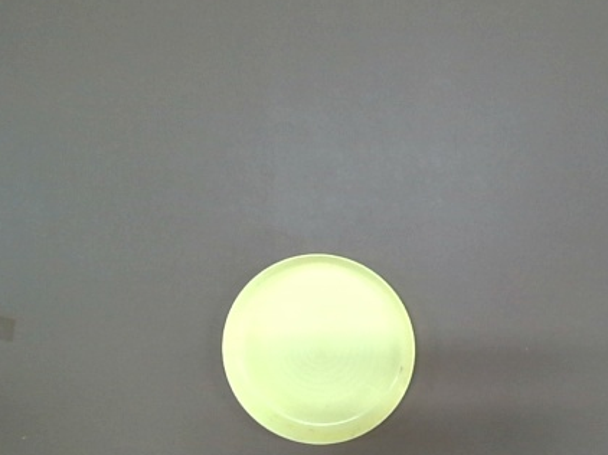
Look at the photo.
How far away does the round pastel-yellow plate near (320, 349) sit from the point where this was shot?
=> 55.2 centimetres.
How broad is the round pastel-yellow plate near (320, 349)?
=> Just about 18.8 centimetres.
